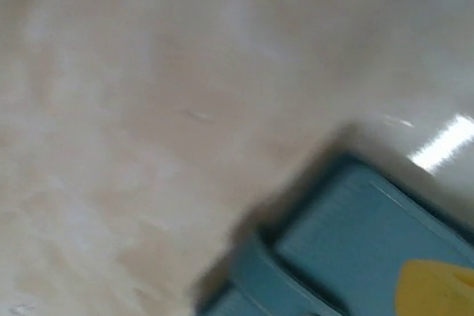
Should the hand be moved left or right to match up with the card holder at (344,256)? Reply in plain English.

From what I can see, right.

How far away does the card holder at (344,256) sit from the point where this was shot (mm)? Reply in plain English.

Roughly 142 millimeters.

